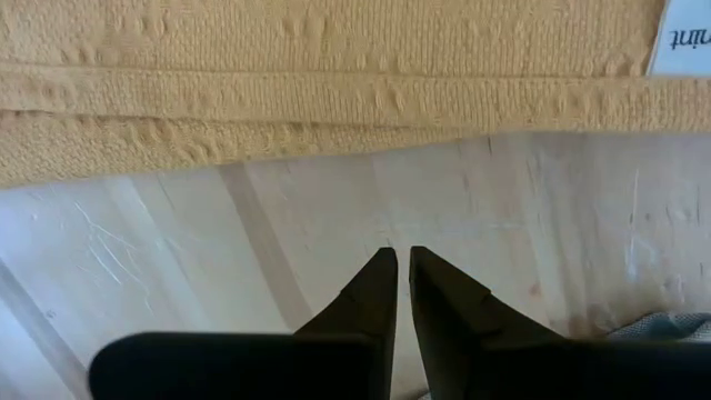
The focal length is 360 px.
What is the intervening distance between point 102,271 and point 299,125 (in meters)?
0.106

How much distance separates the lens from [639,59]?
0.105 m

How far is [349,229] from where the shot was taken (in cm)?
13.4

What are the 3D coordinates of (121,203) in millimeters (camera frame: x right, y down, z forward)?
(-90, 0, 136)

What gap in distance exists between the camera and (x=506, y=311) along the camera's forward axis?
0.065 m

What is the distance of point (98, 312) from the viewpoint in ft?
0.504

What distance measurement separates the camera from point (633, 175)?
0.391ft

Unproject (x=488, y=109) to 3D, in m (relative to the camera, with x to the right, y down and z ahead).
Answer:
(0.040, -0.029, 0.111)

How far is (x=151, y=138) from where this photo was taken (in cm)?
12.4

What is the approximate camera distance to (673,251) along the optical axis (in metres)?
0.126

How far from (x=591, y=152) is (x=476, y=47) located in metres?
0.053

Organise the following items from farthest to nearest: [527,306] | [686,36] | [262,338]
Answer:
[527,306] → [686,36] → [262,338]

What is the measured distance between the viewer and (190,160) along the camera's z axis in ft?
0.416

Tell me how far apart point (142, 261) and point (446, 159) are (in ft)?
0.410

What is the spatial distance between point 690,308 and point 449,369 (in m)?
0.126

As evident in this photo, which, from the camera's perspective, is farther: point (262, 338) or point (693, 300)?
point (693, 300)

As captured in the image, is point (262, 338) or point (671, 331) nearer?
point (262, 338)

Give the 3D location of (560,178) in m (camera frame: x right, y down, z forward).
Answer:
(0.069, -0.009, 0.122)

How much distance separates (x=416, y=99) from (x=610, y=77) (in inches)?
2.28

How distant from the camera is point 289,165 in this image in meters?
0.126

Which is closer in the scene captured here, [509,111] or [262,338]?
[262,338]

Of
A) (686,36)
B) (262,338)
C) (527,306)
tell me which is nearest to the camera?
(262,338)

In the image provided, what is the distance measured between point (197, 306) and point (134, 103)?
8.2 centimetres
